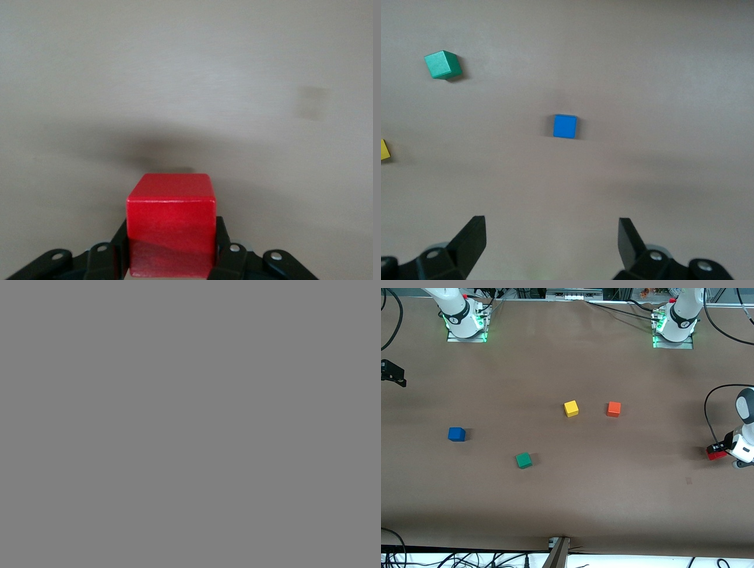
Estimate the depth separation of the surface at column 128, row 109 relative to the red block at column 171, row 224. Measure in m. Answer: around 0.076 metres
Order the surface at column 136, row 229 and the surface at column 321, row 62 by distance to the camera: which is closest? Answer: the surface at column 136, row 229
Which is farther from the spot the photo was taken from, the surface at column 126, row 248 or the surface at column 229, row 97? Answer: the surface at column 229, row 97
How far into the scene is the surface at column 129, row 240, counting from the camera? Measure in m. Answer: around 0.125 metres
